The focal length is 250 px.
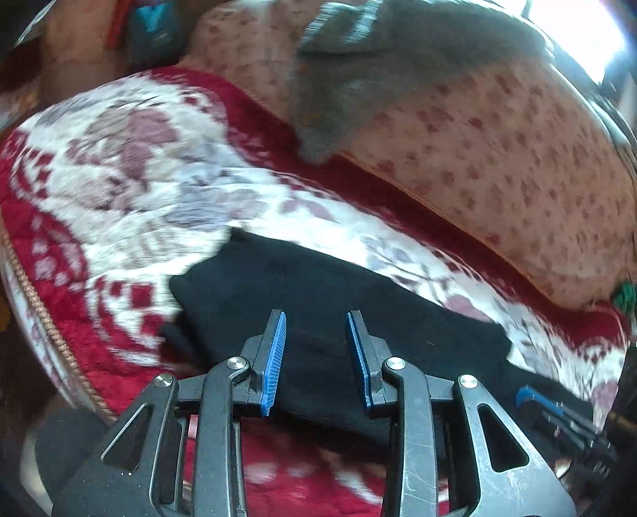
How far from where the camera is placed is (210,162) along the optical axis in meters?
0.338

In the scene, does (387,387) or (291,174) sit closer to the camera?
(387,387)

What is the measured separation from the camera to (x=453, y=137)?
365mm

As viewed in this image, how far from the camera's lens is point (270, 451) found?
123 mm

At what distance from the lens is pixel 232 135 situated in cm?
37.6

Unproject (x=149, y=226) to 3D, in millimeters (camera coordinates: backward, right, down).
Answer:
(-231, -190, -38)

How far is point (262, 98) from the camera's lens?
410mm

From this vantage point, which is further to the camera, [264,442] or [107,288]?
[107,288]

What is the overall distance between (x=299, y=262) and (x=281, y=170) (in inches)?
9.90

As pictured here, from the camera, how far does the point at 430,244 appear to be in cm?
36.1

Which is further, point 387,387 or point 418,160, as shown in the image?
point 418,160

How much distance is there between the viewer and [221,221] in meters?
0.259

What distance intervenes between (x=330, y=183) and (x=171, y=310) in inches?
12.71

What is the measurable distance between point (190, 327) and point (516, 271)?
0.564m

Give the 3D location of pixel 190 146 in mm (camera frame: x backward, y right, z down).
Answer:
(-309, -192, -175)

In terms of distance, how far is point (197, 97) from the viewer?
32.8cm

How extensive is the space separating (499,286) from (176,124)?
1.966 feet
